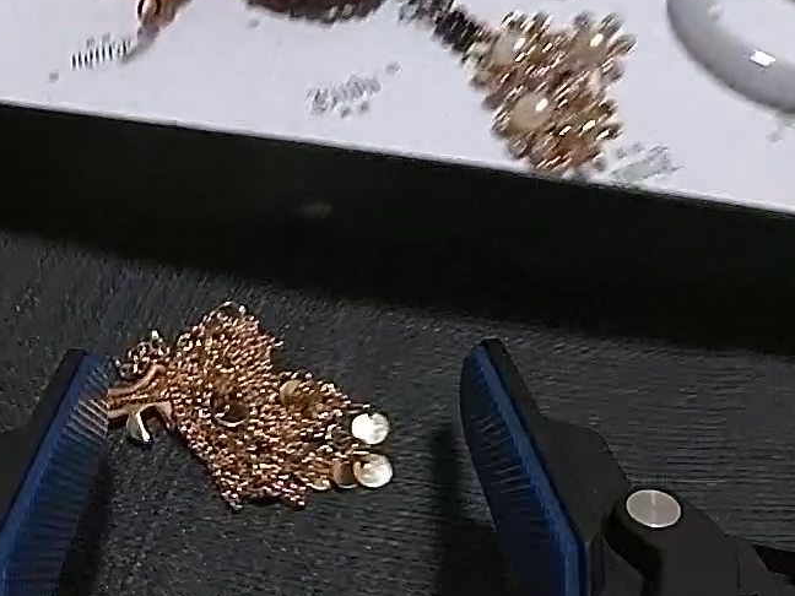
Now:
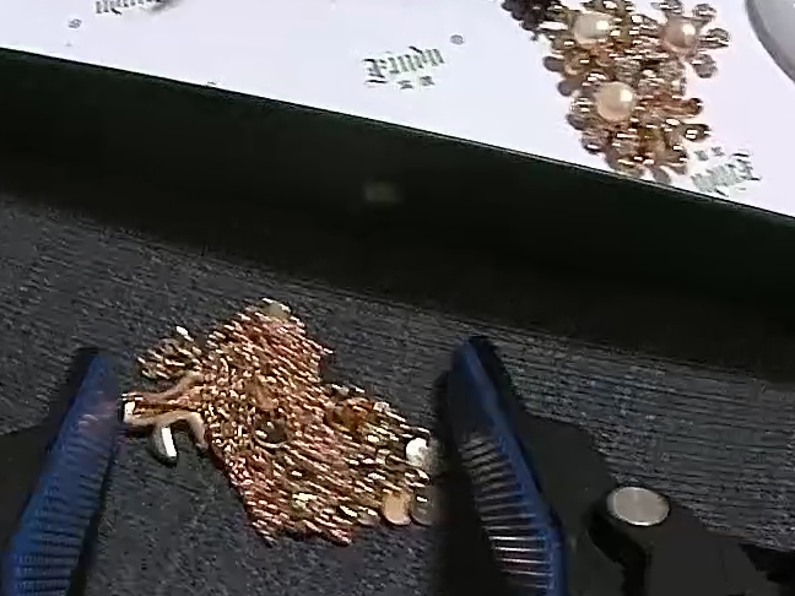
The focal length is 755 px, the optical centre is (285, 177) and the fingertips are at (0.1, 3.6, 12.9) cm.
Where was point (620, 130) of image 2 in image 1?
[538, 136]
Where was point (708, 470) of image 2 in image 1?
[633, 430]
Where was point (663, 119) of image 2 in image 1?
[579, 122]
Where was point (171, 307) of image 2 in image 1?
[145, 315]
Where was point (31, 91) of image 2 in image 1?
[16, 137]
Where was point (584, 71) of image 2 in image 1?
[505, 87]
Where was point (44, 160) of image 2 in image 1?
[32, 197]
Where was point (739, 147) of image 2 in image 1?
[658, 142]
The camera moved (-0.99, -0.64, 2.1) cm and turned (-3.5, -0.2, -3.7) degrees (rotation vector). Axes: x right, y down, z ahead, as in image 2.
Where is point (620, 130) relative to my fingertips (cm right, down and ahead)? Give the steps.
Match in image 1: (538, 136)
Lens distortion: too large to triangulate
Depth by eye ~ 14.8 cm
Right of the camera ~ 7.1 cm
Down from the camera ~ -1.0 cm
Offset = (right, down, depth) - fingertips = (7.1, -1.0, 14.8) - (0.1, 3.6, 12.9) = (7.0, -4.6, 1.9) cm
If I closed now, would that point be between the fingertips? no
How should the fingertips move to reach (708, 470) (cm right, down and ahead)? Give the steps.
Match in image 1: (633, 430)
Lens distortion: too large to triangulate
Depth by eye ~ 11.2 cm
Right of the camera ~ 7.6 cm
Down from the camera ~ 5.2 cm
Offset = (right, down, depth) - fingertips = (7.6, 5.2, 11.2) - (0.1, 3.6, 12.9) = (7.5, 1.6, -1.7) cm
If I closed now, would that point be between the fingertips? no
